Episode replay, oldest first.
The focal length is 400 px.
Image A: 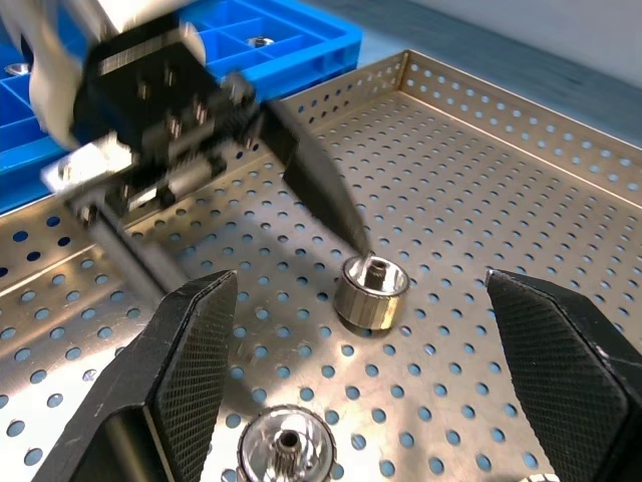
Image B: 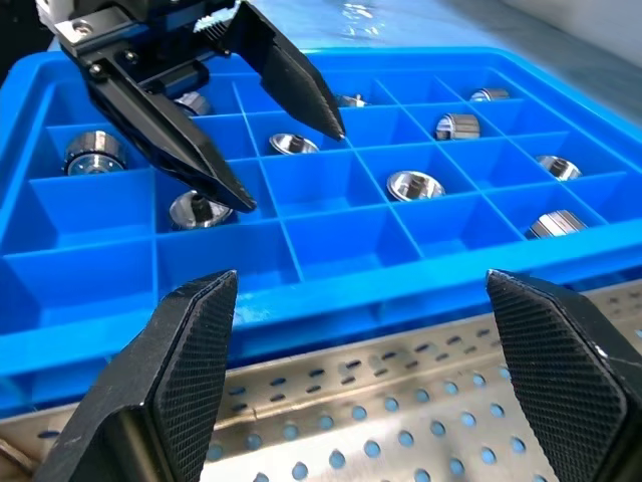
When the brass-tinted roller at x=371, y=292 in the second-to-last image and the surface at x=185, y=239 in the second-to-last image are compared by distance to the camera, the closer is the brass-tinted roller at x=371, y=292 in the second-to-last image.
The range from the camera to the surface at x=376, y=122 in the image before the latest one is 35.7 cm.
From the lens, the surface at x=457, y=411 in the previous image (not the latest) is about 18.4 cm away.
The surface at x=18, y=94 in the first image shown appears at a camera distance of 26.1 cm.
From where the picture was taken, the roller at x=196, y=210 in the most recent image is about 18.9 cm away.
